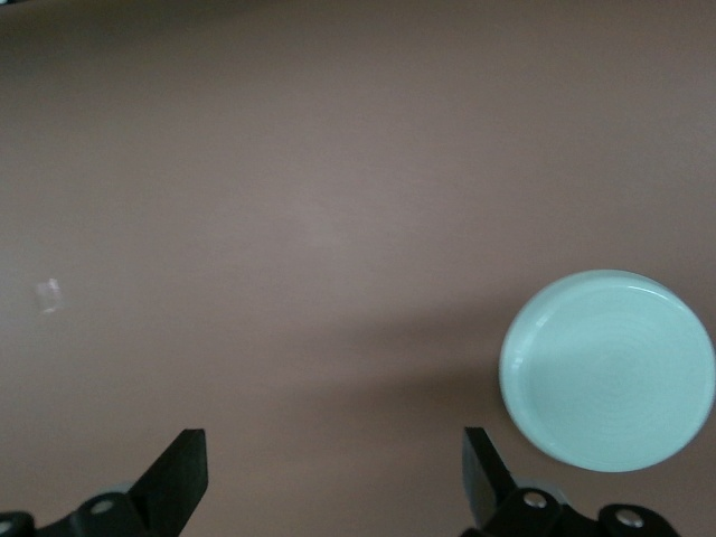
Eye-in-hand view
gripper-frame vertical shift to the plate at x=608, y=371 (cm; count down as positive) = 4
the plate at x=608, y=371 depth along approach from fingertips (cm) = 20
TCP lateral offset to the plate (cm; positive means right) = 22
